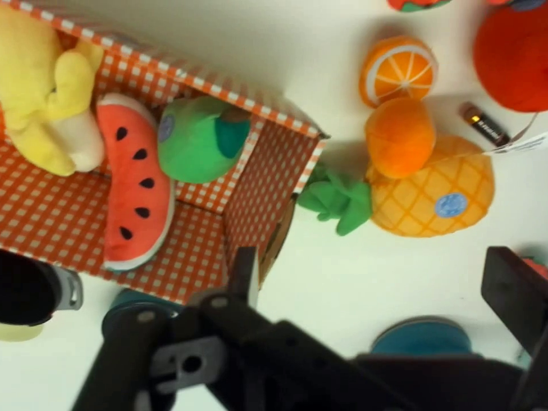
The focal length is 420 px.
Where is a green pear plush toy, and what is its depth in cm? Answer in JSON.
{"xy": [205, 124], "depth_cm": 28.5}
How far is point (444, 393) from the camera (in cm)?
8.6
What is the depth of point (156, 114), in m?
0.36
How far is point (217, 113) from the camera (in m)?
0.28
